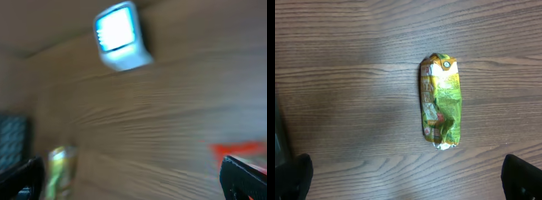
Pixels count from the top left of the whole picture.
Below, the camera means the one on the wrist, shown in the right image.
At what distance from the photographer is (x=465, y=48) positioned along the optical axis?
0.309 metres

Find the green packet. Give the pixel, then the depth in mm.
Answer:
(440, 102), 260 mm

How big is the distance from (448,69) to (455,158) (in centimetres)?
17.1

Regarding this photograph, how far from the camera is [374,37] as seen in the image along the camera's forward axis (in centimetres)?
28.4

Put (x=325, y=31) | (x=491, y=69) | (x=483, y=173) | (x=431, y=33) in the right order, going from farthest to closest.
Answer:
(x=483, y=173)
(x=491, y=69)
(x=431, y=33)
(x=325, y=31)

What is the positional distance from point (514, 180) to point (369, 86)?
24.6cm

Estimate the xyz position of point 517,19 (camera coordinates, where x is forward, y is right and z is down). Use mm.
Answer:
(317, 189, -140)

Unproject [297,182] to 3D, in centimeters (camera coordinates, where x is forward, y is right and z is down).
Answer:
(8.2, -5.2, 3.9)

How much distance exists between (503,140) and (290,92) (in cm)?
37.9

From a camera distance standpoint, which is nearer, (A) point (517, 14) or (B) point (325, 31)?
(B) point (325, 31)

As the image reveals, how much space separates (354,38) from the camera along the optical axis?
28.0cm

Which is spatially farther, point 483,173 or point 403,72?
point 483,173

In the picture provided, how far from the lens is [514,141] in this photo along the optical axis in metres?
0.346

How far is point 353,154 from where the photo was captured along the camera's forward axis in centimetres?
30.2

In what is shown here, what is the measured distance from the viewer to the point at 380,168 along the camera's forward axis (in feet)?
1.024

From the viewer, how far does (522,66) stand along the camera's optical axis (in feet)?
1.080

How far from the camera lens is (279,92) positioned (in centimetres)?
27.2

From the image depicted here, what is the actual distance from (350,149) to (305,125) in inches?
3.23
